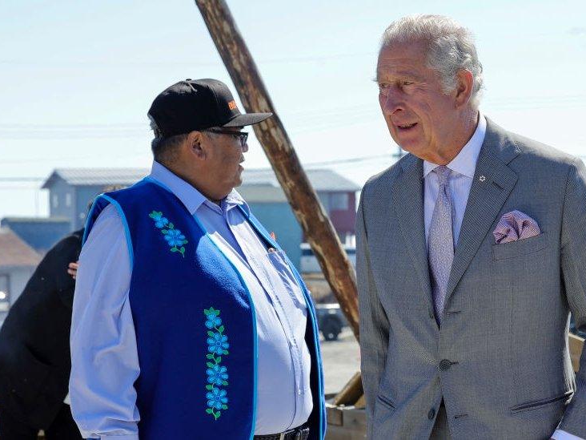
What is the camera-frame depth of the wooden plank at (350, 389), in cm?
542.2
